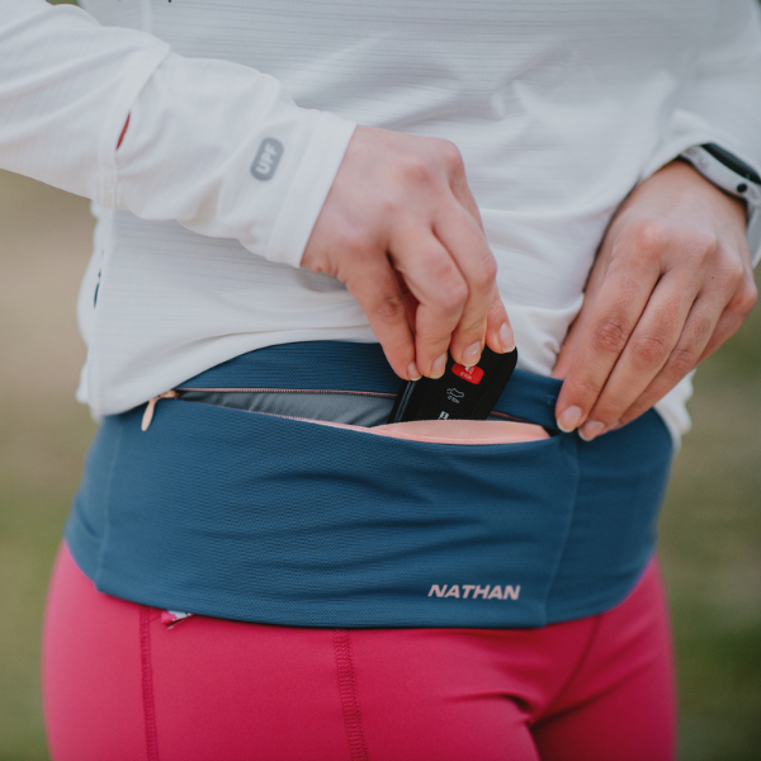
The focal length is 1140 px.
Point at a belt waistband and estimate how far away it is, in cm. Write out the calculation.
Location: (365, 509)
Endpoints: (76, 499), (655, 519)
Size in the image = √((655 - 76)² + (519 - 499)²) = 579 px
Physical size ≈ 30.5 cm
Depth = focal length · physical size / size in the image = 1140 · 30.5 / 579 = 60.1 cm
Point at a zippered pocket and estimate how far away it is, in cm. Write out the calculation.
Location: (351, 415)
Endpoints: (154, 400), (546, 438)
Size in the image = √((546 - 154)² + (438 - 400)²) = 394 px
Physical size ≈ 21.0 cm
Depth = focal length · physical size / size in the image = 1140 · 21.0 / 394 = 60.8 cm
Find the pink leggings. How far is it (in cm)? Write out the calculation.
Location: (353, 689)
Endpoints: (43, 679), (672, 694)
Size in the image = √((672 - 43)² + (694 - 679)²) = 629 px
Physical size ≈ 32.9 cm
Depth = focal length · physical size / size in the image = 1140 · 32.9 / 629 = 59.6 cm
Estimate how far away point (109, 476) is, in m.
0.63
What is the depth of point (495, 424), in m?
0.62
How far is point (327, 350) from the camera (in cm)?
59.7
